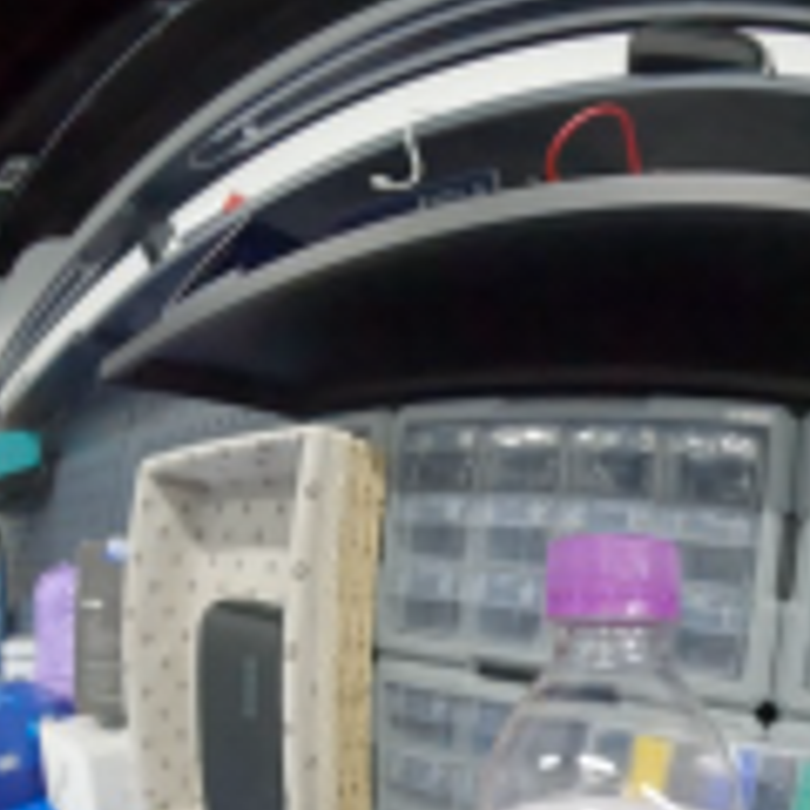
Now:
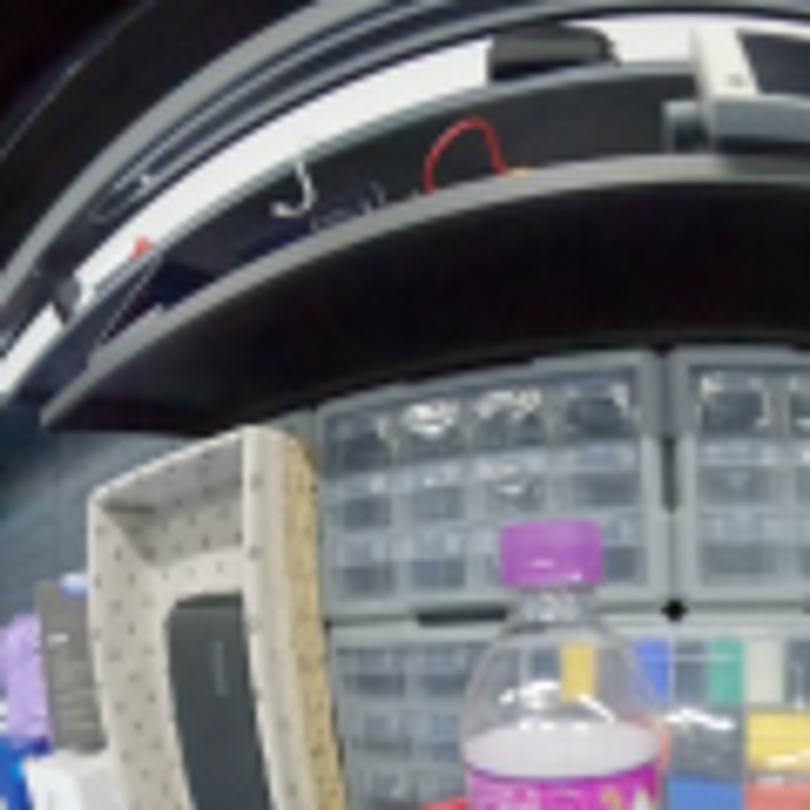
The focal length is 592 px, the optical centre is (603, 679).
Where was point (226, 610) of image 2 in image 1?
[265, 625]
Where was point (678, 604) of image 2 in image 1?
[772, 707]
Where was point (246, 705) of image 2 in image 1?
[273, 733]
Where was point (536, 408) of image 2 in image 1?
[647, 455]
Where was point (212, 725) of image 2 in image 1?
[236, 743]
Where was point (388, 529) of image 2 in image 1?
[459, 562]
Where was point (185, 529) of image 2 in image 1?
[239, 517]
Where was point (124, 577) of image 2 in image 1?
[168, 556]
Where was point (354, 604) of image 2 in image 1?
[410, 637]
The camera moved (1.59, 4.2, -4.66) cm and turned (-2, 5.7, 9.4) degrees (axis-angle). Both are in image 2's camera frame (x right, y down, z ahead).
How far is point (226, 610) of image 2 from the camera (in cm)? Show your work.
Match in image 1: (265, 625)
Lens distortion: too large to triangulate
Depth by eye ≈ 35.6 cm
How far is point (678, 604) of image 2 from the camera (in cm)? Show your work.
Match in image 1: (772, 707)
Lens distortion: small
Corrected for the turn = (772, 707) rotated by (2, -5.7, -9.4) degrees = (711, 663)
Disparity in y = 663 - 604 = 59 px
Pixels from centre = 663 - 679 = -16 px
Depth = (focal length × move down - pixels from centre × move ahead) / disparity = (592 × 4.2 - (-16) × (-4.66)) / 59 = (2486.4 - 74.56) / 59 = 2411.84 / 59 = 40.9 cm
